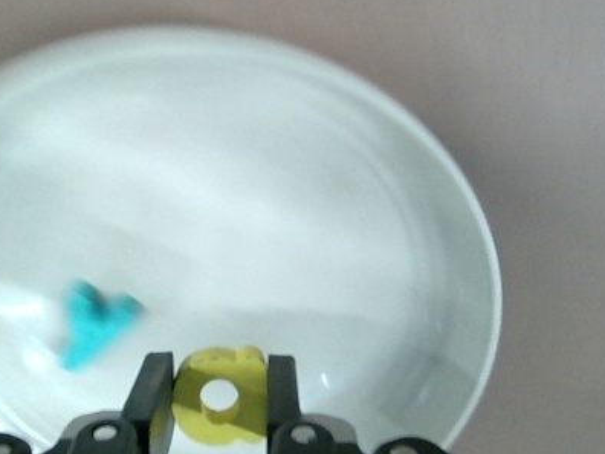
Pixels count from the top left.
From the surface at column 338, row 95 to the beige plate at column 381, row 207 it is 46 millimetres.
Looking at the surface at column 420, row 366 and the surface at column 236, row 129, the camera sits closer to the surface at column 236, row 129.
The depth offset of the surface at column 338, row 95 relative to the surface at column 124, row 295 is -38 millimetres.
